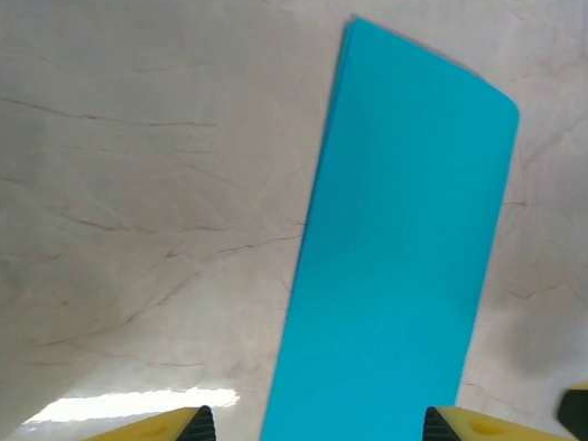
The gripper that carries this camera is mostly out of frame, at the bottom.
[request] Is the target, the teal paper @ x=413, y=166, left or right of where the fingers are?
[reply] Right
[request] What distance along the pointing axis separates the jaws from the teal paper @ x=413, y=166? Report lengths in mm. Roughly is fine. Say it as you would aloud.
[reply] Eighty-nine millimetres
